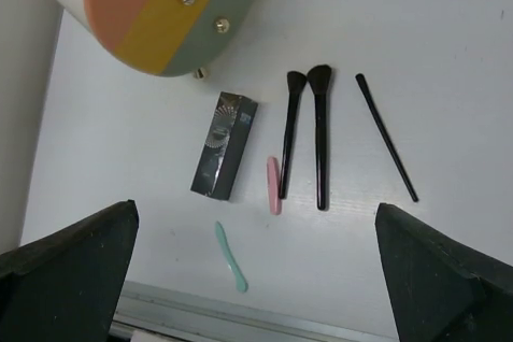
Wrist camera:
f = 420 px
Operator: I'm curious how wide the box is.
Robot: 5.4 cm
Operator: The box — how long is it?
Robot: 14.2 cm
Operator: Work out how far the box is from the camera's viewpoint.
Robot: 57.6 cm
